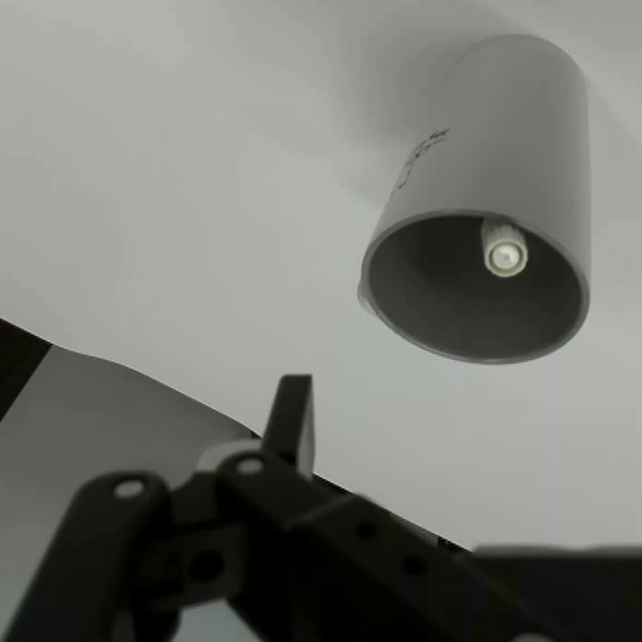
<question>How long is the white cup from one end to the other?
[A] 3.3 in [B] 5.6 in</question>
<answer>B</answer>
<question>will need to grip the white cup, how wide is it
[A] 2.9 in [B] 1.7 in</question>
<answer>A</answer>
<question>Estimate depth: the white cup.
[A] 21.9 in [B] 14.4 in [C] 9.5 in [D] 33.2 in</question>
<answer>C</answer>
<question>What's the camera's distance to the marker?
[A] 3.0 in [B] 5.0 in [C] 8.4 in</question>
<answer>C</answer>
